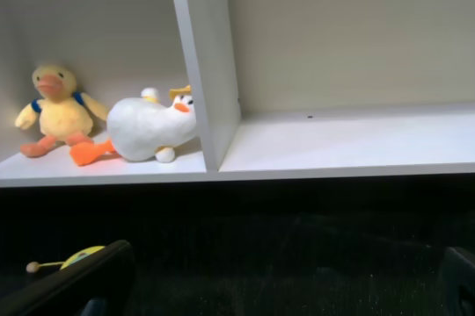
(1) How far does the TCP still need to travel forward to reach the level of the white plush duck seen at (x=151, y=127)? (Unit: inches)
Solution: approximately 9.2 inches
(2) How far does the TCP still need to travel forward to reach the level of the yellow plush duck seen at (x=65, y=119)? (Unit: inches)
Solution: approximately 12.2 inches
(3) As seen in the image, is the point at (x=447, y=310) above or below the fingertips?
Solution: below
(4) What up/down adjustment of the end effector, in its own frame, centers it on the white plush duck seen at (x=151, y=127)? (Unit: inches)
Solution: down: 1.9 inches
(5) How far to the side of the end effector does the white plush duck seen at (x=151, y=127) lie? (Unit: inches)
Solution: left: 5.6 inches
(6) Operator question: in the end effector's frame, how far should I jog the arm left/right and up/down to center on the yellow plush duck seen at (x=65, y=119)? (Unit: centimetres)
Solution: left: 30.2 centimetres, down: 6.9 centimetres
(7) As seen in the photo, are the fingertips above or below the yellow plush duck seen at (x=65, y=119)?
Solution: below
